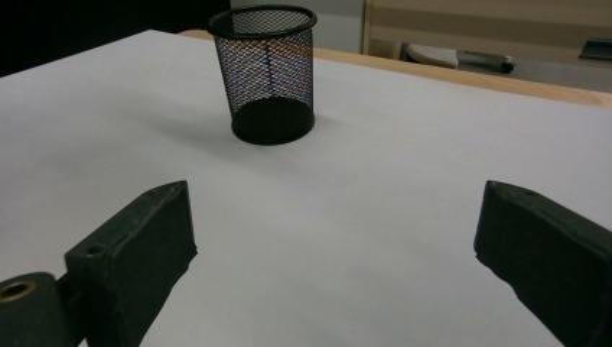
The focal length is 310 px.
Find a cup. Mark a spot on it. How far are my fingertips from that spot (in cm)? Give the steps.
Where the fingertips would meet: pixel (330, 191), depth ≈ 11.2 cm
Cup: pixel (266, 74), depth ≈ 24.5 cm
Forward = object depth - fingertip depth = 24.5 - 11.2 = 13.3 cm
Right of the fingertips ≈ -3.9 cm
Down from the fingertips ≈ -8.3 cm
Straight-line distance = √(forward² + right² + down²) = √(13.3² + (-3.9)² + (-8.3)²) = 16.2 cm
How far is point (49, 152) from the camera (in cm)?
29.1
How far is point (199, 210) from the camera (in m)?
0.227
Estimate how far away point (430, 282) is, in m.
0.175
